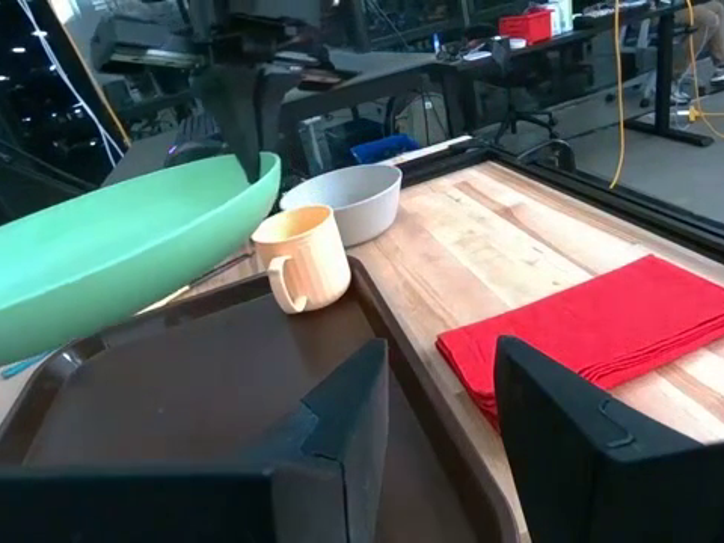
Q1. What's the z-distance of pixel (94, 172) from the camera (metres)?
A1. 3.537 m

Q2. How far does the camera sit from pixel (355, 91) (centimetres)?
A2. 106.5 cm

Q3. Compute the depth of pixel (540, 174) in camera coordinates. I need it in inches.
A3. 26.9 in

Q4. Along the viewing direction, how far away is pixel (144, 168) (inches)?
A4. 44.2 in

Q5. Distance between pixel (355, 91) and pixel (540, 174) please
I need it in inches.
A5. 20.9 in

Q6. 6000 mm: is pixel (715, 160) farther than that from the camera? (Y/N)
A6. N

